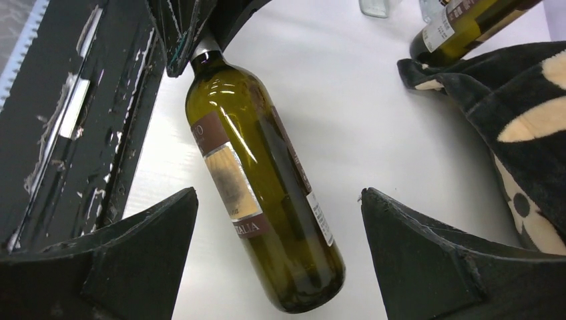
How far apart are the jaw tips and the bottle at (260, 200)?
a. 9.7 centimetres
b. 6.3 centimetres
b. 6.3 centimetres
